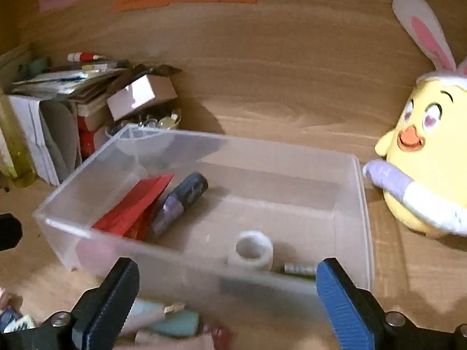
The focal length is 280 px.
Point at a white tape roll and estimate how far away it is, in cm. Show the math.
Position in the image: (252, 251)
Edge pixels: (233, 246), (272, 253)
Size in the image = sqrt((272 - 233)**2 + (253 - 246)**2) = 40 px
Physical size ~ 3.4 cm
Distance = focal length * physical size / size in the image = 280 * 3.4 / 40 = 23.8 cm
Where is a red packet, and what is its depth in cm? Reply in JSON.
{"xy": [118, 220], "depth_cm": 25.4}
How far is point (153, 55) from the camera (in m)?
0.370
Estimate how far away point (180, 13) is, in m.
0.323
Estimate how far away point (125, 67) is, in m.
0.382
